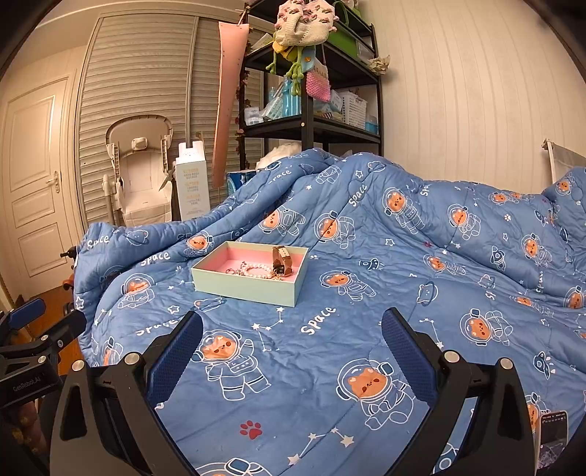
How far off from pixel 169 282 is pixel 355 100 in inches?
50.31

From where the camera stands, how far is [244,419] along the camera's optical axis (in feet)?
0.56

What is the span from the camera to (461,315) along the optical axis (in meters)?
0.30

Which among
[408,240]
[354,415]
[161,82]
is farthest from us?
[161,82]

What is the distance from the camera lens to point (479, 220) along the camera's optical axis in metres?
0.44

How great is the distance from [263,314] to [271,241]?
0.25 metres

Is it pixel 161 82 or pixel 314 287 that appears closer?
pixel 314 287

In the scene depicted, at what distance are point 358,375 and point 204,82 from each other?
2.04 m

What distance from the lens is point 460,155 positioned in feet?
3.26

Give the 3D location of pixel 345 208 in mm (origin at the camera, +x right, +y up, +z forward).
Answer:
(133, 98, 557)

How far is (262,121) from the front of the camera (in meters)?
1.04

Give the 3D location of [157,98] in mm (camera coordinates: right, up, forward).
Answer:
(-986, 1081, 1145)

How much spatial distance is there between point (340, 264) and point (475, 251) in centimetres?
36.4

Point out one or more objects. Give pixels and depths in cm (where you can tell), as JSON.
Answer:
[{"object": "black shelf", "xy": [311, 125], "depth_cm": 81.7}, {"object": "pearl bracelet", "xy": [256, 272]}, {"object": "blue space-print quilt", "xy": [366, 278], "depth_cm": 44.7}, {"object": "brown-strap watch", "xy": [282, 261], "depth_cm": 49.8}, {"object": "phone", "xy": [553, 436]}]

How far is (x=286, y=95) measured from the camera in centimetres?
89.0

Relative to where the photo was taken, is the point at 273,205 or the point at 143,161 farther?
the point at 143,161

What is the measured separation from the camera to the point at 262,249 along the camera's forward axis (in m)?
0.51

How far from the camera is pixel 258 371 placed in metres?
0.24
